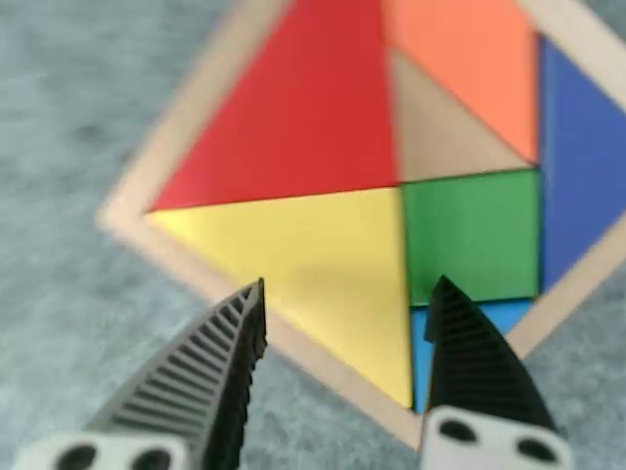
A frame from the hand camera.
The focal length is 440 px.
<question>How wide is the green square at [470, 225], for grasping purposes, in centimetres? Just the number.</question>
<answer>3.6</answer>
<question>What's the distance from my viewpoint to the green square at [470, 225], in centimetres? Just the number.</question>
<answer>12.1</answer>
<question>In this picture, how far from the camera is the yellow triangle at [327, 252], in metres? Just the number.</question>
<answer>0.123</answer>
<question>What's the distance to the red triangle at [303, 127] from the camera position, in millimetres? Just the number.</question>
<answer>113</answer>
